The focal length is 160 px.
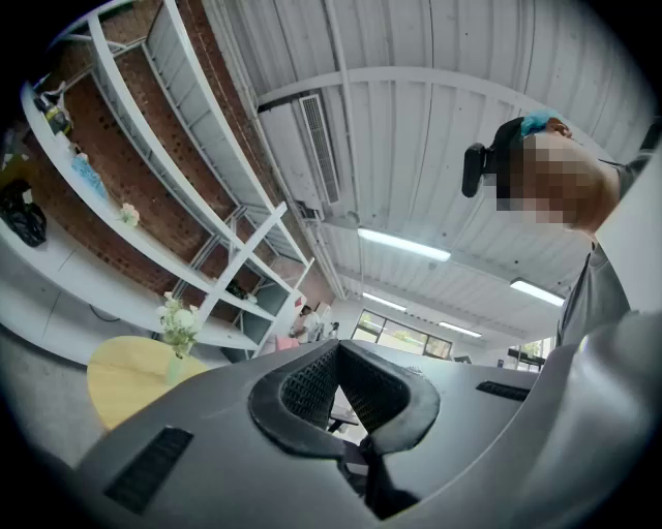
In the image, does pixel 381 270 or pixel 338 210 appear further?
pixel 381 270

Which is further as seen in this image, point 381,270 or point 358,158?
point 381,270

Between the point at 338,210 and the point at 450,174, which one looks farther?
the point at 338,210

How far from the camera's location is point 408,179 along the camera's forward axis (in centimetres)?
147.8

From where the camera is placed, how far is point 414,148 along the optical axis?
1176 millimetres

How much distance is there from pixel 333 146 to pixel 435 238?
5.746 ft

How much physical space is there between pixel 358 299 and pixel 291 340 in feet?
13.06

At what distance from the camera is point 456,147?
3.143ft

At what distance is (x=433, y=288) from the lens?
2922 mm

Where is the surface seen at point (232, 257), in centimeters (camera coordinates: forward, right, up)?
(115.7, -83.5, 4.9)

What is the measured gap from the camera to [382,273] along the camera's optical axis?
342.9 cm

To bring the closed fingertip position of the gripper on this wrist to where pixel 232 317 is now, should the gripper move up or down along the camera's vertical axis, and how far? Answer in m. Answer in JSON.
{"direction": "down", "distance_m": 0.684}

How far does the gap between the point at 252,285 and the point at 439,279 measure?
3.15 metres

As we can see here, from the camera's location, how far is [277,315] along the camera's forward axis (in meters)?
1.88

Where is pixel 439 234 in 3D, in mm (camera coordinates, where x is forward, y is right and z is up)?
(1831, 1388, 395)

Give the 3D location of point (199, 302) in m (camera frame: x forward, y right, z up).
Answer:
(1.420, -1.515, -0.434)

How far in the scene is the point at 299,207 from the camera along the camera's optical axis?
2.34 metres

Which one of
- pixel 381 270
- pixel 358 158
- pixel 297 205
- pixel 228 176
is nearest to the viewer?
pixel 228 176

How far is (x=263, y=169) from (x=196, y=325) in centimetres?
191.1

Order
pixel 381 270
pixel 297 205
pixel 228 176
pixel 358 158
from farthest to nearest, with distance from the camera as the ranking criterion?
1. pixel 381 270
2. pixel 297 205
3. pixel 358 158
4. pixel 228 176

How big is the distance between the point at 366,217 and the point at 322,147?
1197 millimetres

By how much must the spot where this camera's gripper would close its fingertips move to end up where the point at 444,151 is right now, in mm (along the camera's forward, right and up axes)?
(942, 979, 1064)

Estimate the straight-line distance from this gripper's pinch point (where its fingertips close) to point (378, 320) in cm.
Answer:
589.5

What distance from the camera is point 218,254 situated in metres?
1.52

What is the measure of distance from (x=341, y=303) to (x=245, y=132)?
5.59 meters

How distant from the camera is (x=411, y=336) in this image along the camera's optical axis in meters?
4.87

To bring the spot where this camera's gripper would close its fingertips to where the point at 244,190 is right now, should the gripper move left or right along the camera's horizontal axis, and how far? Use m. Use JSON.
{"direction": "left", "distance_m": 0.826}
